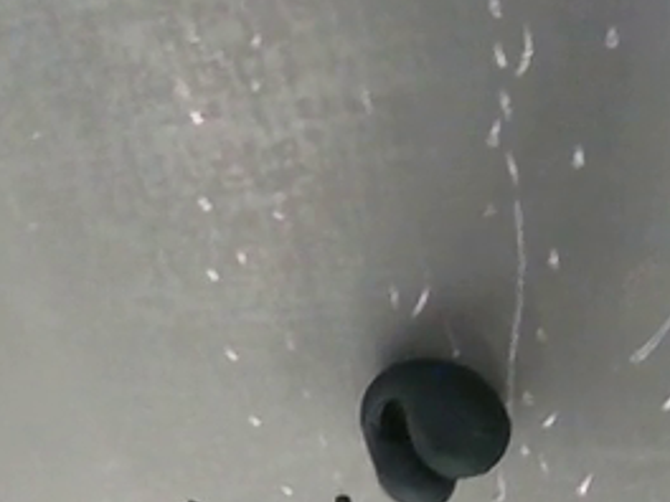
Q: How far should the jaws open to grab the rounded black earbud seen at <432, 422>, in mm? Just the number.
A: 23
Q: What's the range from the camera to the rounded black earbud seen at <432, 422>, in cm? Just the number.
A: 15.3
